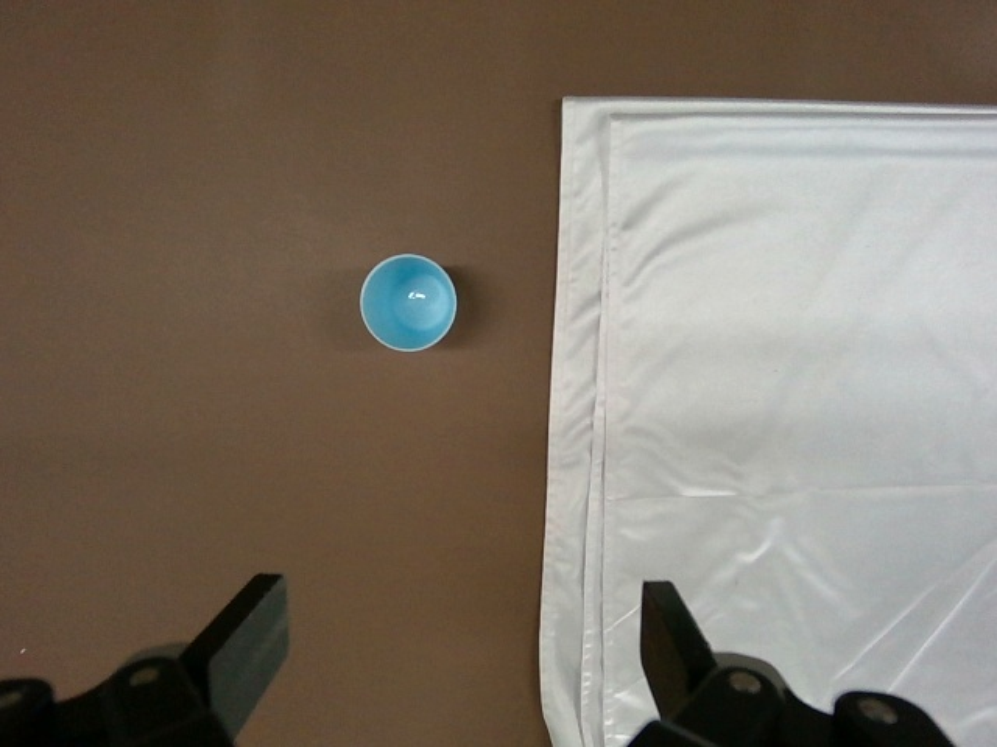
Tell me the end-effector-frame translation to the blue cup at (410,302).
Left: 7.4cm, up: 9.8cm, forward: 39.2cm

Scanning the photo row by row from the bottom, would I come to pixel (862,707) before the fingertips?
Yes

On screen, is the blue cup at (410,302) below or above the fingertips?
Above

